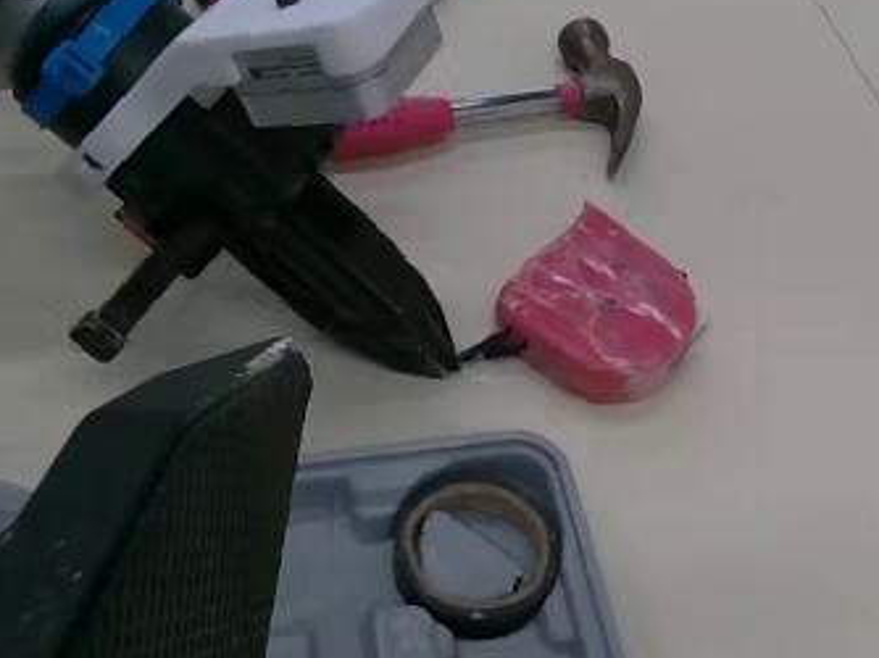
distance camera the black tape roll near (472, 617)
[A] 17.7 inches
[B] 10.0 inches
B
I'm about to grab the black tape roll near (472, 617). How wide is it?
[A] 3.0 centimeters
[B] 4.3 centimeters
B
